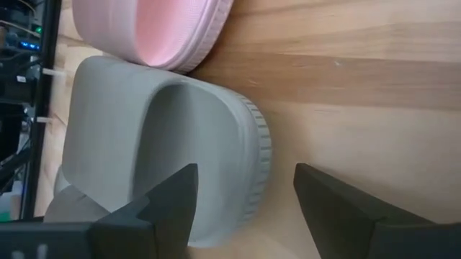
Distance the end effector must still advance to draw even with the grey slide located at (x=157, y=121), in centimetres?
The forward offset of the grey slide located at (x=157, y=121) from the gripper's fingertips along the gripper's pointing direction is 3.9 centimetres.
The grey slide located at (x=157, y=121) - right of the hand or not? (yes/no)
no
